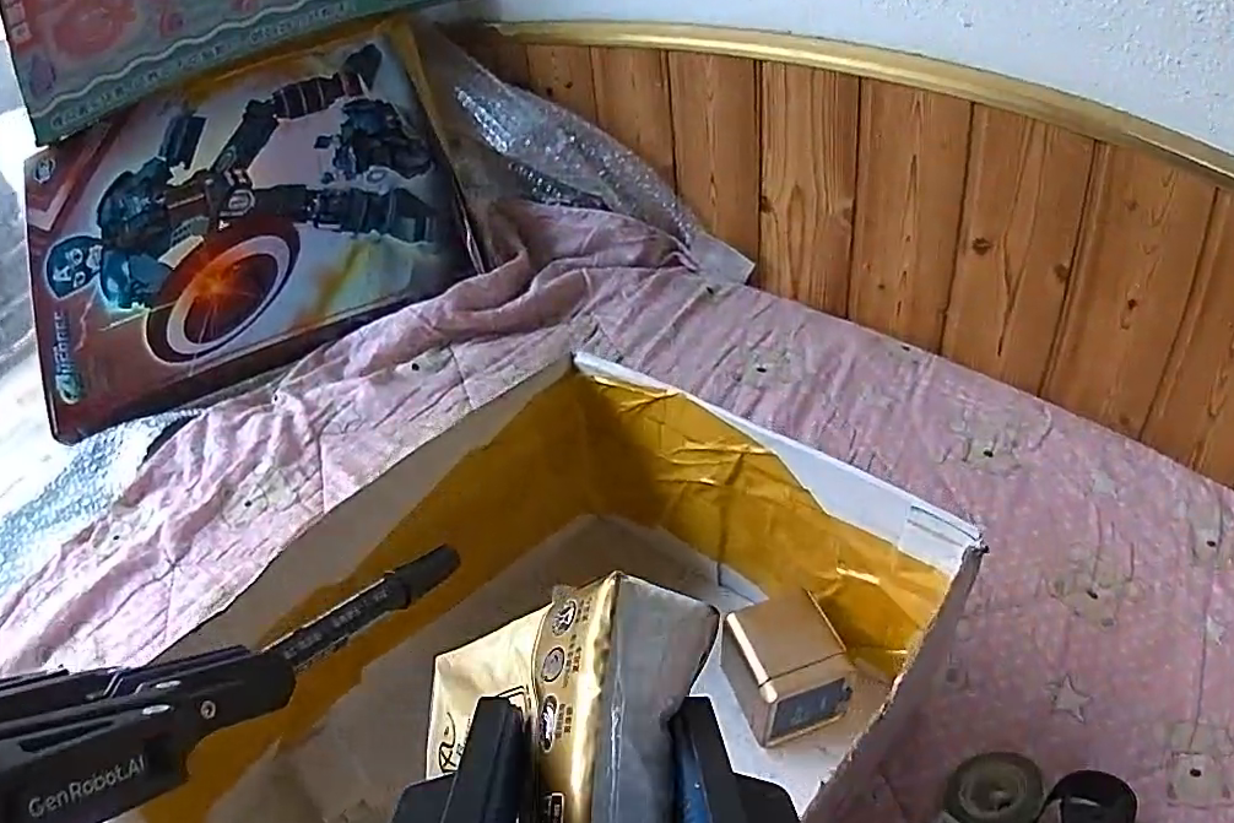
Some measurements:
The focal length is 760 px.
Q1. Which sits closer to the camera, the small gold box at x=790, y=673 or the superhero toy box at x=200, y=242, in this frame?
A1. small gold box

